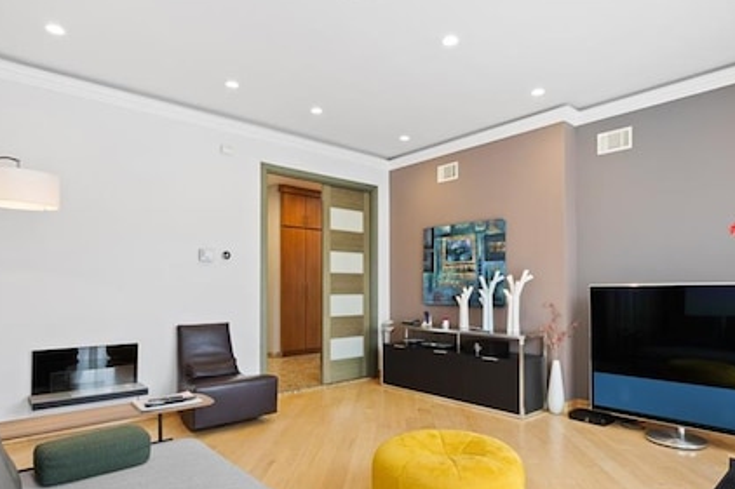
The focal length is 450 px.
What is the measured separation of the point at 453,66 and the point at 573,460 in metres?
3.19

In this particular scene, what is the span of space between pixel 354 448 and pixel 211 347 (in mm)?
1922

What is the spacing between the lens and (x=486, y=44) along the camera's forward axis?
351 centimetres

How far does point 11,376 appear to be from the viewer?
3608 millimetres

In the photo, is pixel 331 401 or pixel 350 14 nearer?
pixel 350 14

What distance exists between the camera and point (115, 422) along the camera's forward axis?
10.0ft

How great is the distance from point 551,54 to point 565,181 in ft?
4.49

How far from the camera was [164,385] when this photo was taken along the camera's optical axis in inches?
170

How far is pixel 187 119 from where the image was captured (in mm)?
4748

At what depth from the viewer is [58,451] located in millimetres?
1837

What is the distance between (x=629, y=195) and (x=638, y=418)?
205cm

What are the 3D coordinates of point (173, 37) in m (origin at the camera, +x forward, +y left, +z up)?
(3.45, 1.38, 1.46)

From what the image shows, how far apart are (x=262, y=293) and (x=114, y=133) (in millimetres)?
2074

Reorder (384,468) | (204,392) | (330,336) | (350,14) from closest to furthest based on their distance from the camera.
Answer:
1. (384,468)
2. (350,14)
3. (204,392)
4. (330,336)

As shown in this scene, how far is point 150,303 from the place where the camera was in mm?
4335

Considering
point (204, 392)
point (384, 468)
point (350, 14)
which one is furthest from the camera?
point (204, 392)

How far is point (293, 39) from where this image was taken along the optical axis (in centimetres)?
345

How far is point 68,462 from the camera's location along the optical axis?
6.00 feet

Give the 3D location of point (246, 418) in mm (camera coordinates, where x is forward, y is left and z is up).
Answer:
(3989, 1094, -1599)

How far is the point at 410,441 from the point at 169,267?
3115 millimetres

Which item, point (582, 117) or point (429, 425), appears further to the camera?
point (582, 117)

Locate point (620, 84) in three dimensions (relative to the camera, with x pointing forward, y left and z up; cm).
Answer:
(413, -226, 139)
